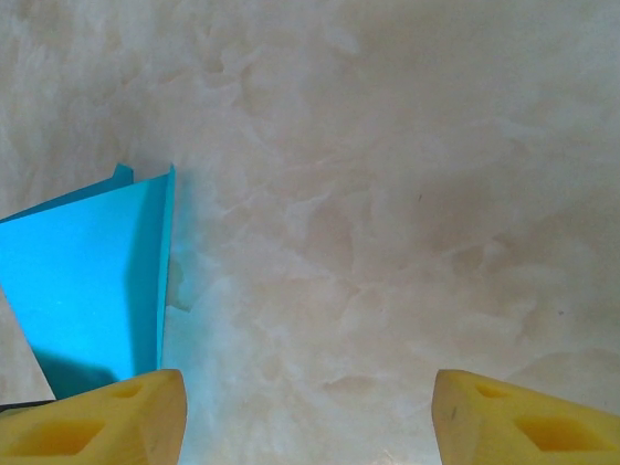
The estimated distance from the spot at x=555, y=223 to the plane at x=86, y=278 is 18 centimetres.
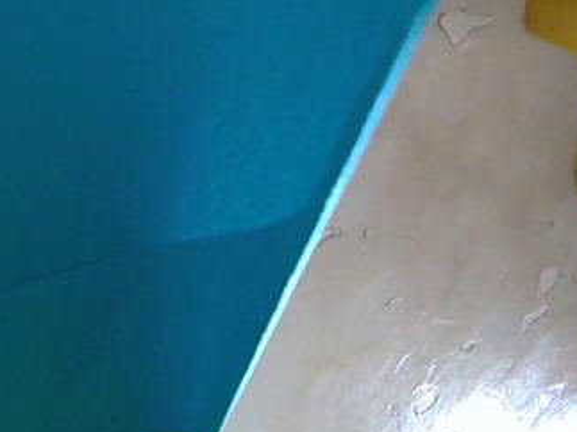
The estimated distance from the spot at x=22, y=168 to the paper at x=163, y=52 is 3 centimetres.
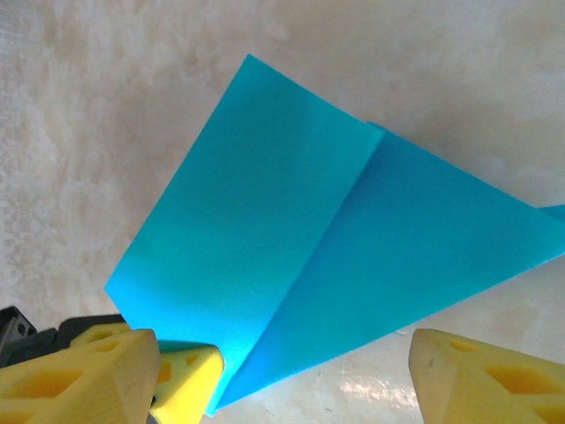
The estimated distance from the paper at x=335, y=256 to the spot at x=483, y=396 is 8 centimetres.
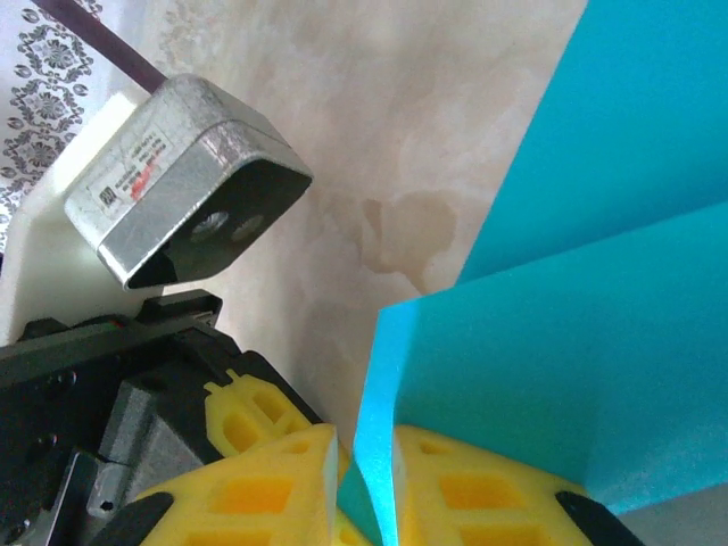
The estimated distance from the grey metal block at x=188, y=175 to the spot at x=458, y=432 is 7 centimetres.
